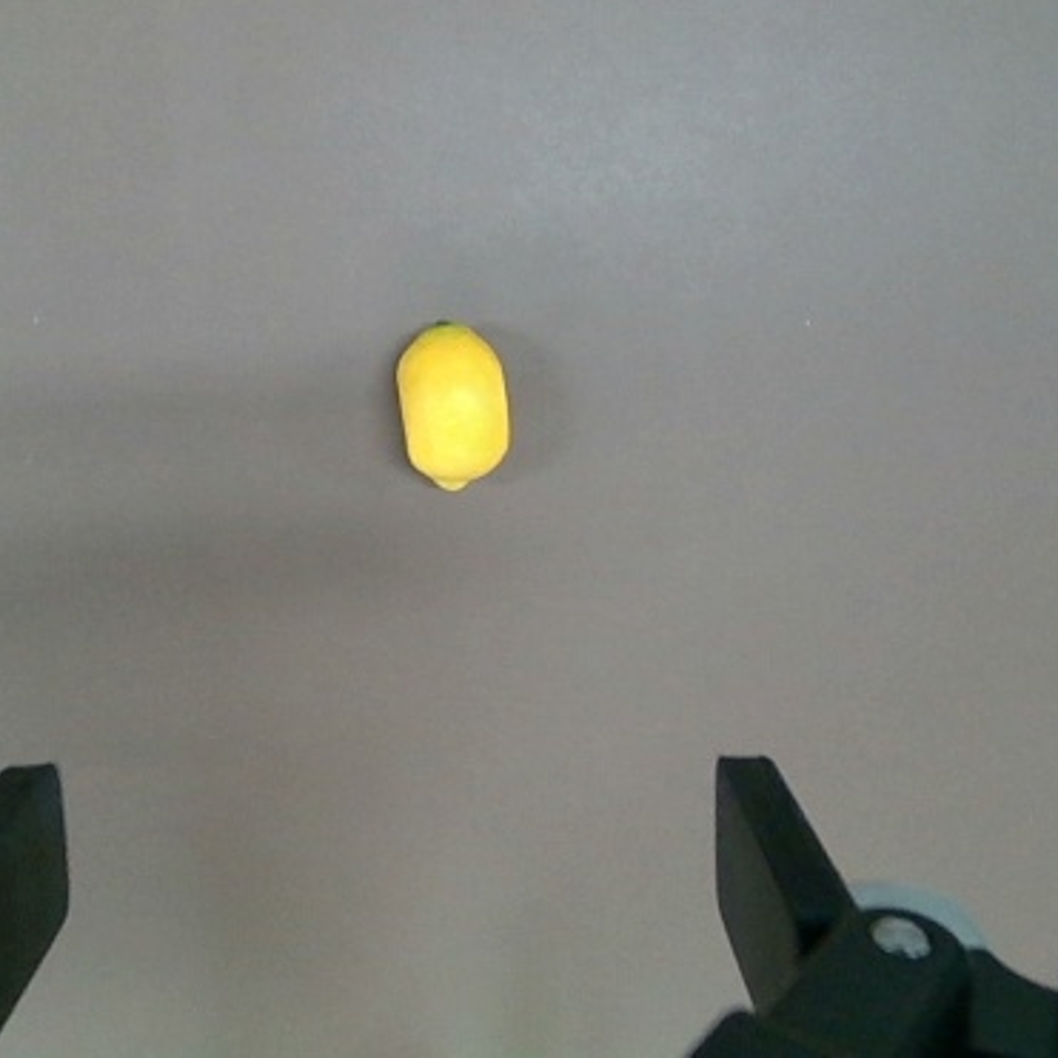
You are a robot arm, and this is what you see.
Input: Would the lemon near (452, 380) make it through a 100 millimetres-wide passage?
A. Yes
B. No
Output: A
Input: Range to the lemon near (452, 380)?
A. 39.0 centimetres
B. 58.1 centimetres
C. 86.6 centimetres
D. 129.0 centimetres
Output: B
